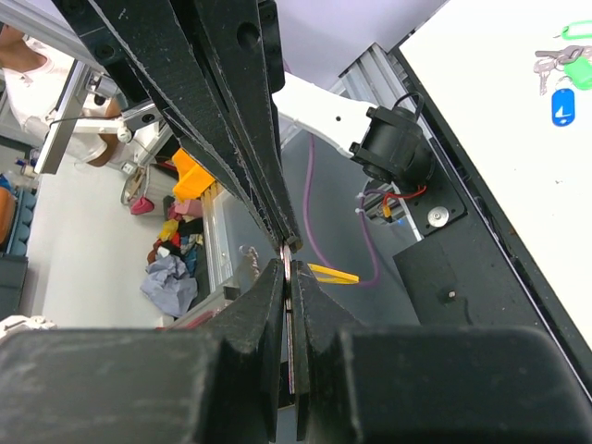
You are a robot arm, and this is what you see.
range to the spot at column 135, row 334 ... 34 mm
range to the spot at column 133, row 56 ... 111 mm
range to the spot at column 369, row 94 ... 665 mm
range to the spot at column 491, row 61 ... 514 mm
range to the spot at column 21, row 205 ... 2187 mm
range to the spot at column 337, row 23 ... 636 mm
